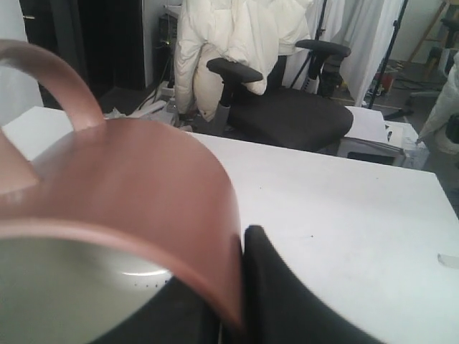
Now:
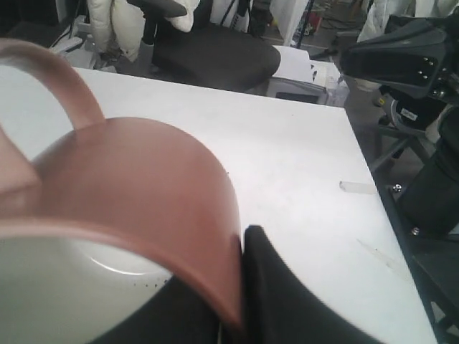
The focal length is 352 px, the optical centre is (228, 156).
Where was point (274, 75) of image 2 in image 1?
[346, 135]
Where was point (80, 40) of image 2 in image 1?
[164, 103]
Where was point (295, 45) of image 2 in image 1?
[367, 105]
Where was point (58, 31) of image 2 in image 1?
[144, 95]
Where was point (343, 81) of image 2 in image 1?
[421, 142]
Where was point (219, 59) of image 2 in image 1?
[291, 120]
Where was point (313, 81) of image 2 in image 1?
[388, 141]
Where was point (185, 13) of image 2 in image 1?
[261, 79]
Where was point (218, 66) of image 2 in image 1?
[290, 126]
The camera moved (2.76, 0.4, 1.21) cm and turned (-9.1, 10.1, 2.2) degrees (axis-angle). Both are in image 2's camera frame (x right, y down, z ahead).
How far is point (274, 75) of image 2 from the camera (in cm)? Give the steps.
Same point in image 1: (346, 135)
Lens distortion: small
With the camera's turn undone = (346, 135) rotated by (9.1, -10.1, -2.2) degrees = (280, 77)
Parallax in x = 280 - 274 = 6 px, too small to triangulate
Depth ≈ 165.8 cm
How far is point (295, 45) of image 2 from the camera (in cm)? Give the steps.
Same point in image 1: (367, 105)
Lens distortion: small
With the camera's turn undone = (367, 105) rotated by (9.1, -10.1, -2.2) degrees = (300, 46)
Parallax in x = 300 - 295 = 5 px, too small to triangulate
Depth ≈ 229.0 cm
